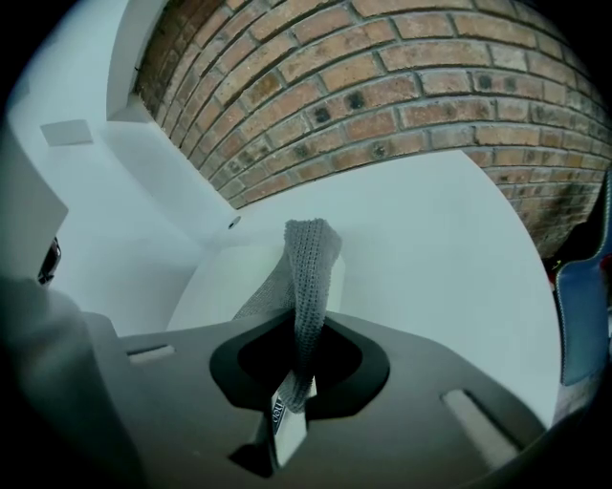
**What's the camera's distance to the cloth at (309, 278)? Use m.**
roughly 0.075 metres

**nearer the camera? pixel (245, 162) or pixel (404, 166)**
pixel (404, 166)

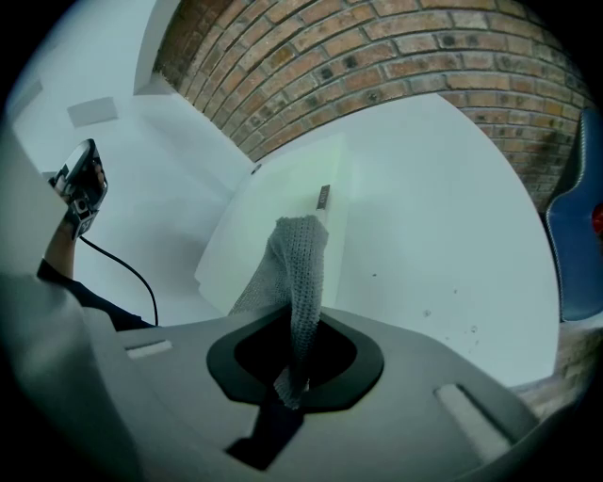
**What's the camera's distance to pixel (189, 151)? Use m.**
roughly 0.447 metres

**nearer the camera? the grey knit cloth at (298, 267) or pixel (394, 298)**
the grey knit cloth at (298, 267)

